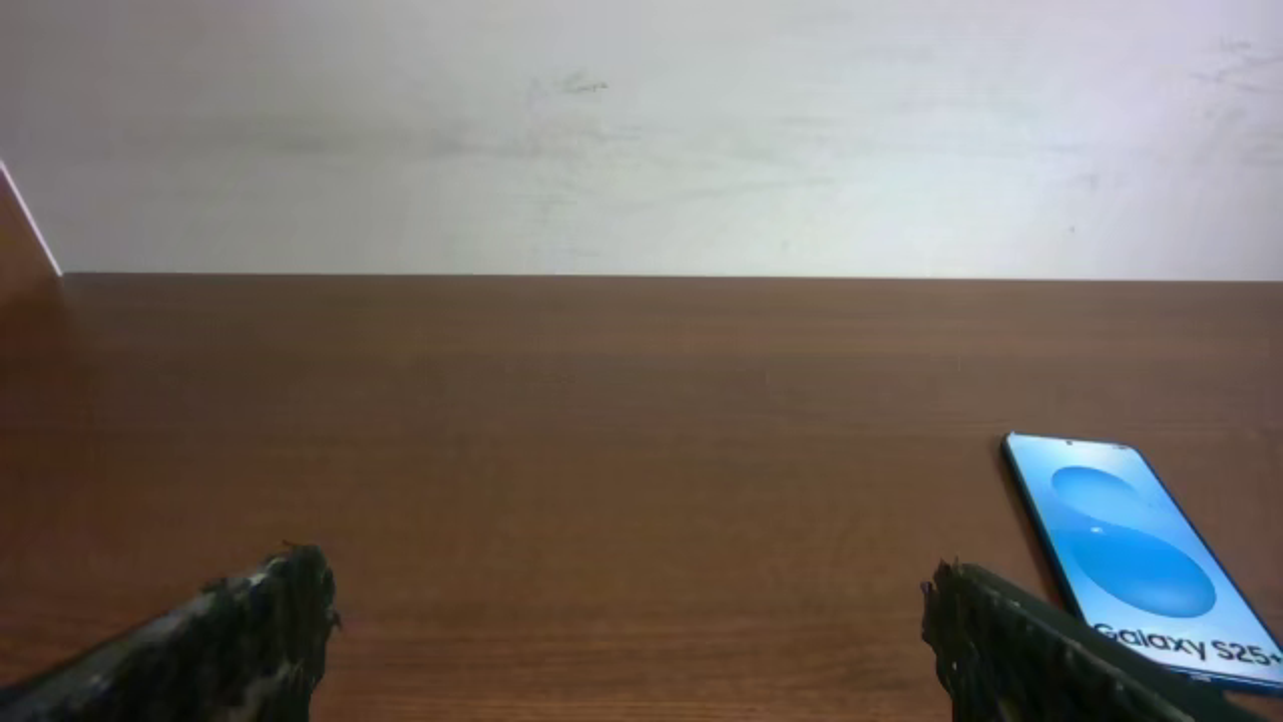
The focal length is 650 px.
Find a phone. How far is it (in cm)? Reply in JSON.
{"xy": [1147, 588], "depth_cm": 29.8}
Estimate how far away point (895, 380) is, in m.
0.470
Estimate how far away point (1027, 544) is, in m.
0.333
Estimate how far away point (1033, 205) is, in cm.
59.1
